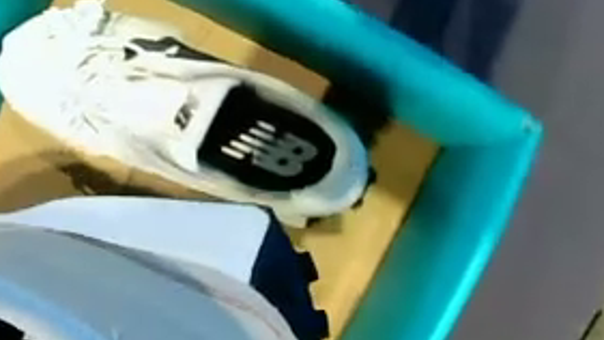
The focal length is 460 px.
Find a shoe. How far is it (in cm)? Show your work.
Position in the image: (112, 80)
Edge pixels: (155, 174), (212, 58)
Size in pixels = √((212 − 155)² + (174 − 58)²) = 129 px
Physical size ≈ 7.2 cm
Depth = focal length × physical size ÷ size in pixels = 460 × 7.2 ÷ 129 = 25.7 cm
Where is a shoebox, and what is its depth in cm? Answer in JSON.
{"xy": [403, 257], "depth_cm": 32.9}
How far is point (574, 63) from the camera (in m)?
0.378
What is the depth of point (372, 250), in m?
0.363
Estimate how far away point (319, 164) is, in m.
0.303
